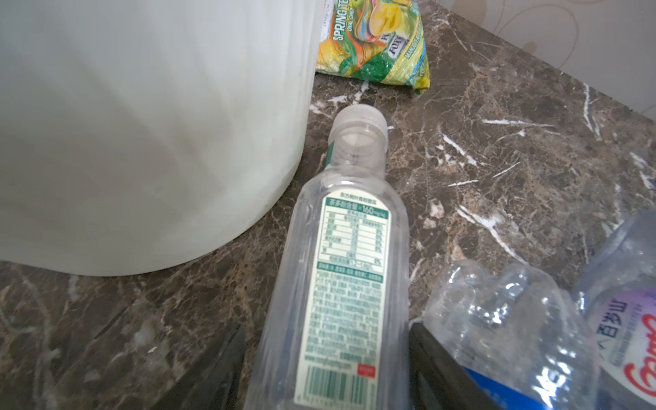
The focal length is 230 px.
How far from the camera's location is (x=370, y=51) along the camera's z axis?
218 millimetres

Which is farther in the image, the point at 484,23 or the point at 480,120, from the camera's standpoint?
the point at 484,23

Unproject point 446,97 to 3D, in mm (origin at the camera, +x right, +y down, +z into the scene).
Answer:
(129, -107, 245)

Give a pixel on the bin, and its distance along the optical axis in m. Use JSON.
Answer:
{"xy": [142, 142], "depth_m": 0.062}

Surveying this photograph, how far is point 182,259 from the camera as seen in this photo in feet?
0.432

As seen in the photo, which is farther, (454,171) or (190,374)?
(454,171)

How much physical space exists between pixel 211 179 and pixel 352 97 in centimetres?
17.6

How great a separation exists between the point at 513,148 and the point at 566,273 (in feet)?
0.364

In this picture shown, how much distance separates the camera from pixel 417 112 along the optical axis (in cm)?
22.8

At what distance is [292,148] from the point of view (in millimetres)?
137

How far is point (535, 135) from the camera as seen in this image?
0.234 m

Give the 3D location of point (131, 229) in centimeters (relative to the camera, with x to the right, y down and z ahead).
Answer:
(-7.5, 0.9, 8.9)

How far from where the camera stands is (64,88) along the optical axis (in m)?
0.044

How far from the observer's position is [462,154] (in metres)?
0.209

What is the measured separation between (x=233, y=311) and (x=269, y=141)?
0.092m

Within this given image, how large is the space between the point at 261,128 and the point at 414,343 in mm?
96

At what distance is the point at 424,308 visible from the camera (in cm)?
14.5

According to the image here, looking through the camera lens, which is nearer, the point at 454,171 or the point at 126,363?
the point at 126,363
